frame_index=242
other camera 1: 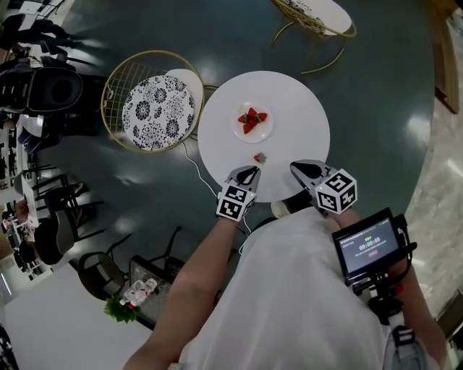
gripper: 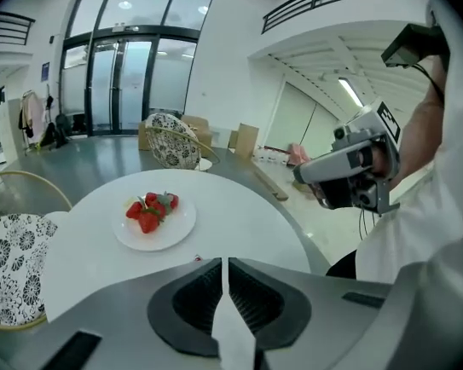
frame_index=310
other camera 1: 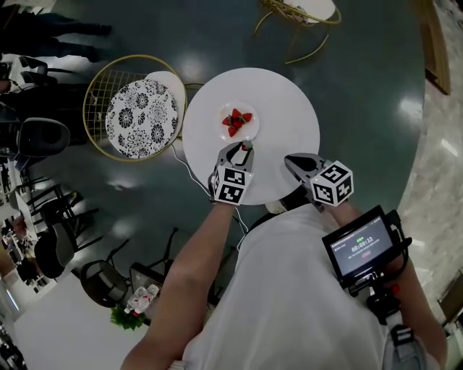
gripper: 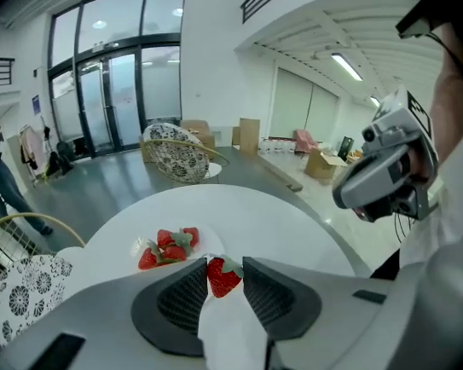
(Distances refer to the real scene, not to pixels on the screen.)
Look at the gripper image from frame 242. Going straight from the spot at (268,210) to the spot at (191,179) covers 8.9in.
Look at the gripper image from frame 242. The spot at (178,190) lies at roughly 11.6in from the camera.
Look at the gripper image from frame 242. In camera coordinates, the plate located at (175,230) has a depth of 7.5in.
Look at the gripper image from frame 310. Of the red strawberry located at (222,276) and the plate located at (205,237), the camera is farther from the plate.
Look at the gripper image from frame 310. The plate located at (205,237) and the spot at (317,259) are 7.9in apart.
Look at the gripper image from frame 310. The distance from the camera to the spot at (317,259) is 7.1in.
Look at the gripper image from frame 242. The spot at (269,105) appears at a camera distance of 126.6in.
